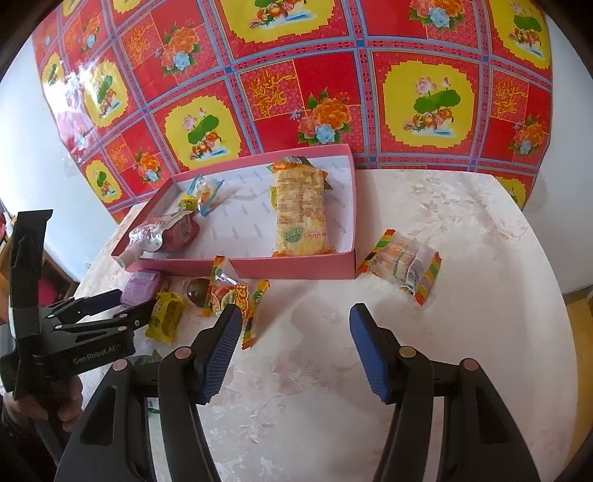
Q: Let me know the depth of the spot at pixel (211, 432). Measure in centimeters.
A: 10.7 centimeters or so.
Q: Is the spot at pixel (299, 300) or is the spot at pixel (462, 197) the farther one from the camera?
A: The spot at pixel (462, 197) is further away.
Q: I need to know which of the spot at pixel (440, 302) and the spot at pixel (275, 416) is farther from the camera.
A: The spot at pixel (440, 302) is more distant.
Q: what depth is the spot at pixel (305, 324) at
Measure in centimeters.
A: Close to 15.1 centimeters.
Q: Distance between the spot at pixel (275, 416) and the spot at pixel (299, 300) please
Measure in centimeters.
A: Close to 8.5 centimeters.
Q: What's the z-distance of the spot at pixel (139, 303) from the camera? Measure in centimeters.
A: It's roughly 17.3 centimeters from the lens.
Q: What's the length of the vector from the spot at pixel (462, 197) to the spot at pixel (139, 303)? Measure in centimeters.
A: Roughly 34.1 centimeters in a straight line.
